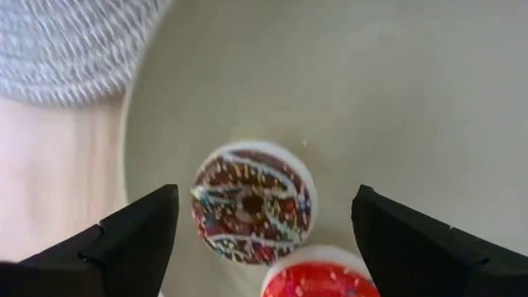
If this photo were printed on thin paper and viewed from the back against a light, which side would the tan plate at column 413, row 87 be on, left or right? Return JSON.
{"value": "left"}

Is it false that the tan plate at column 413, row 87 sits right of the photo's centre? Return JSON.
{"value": "no"}

